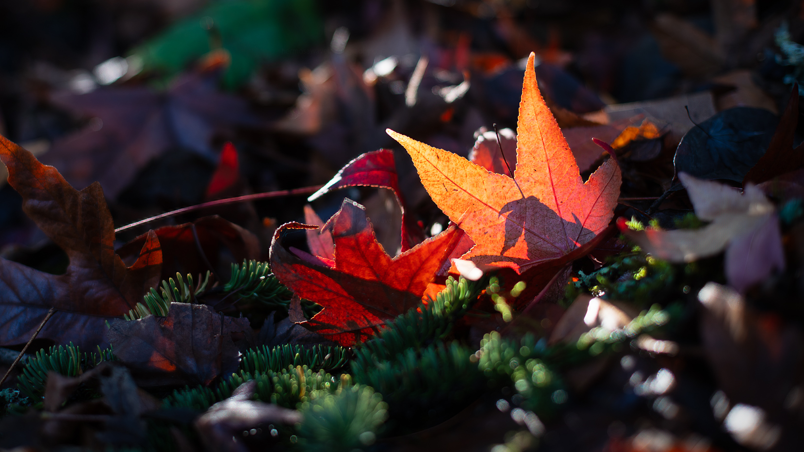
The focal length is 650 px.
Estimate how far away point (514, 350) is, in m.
0.179
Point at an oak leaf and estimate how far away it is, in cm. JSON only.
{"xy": [32, 292], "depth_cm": 25.8}
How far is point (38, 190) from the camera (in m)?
0.243
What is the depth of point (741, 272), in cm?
17.5
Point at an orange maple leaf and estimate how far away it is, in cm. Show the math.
Pixel: (523, 200)
Endpoints: (386, 132), (606, 225)
Size in the image = √((606 - 386)² + (225 - 132)²) = 239 px
Actual size ≈ 8.1 cm
Distance from the camera = focal length · actual size / size in the image = 650 · 8.1 / 239 = 22.0 cm
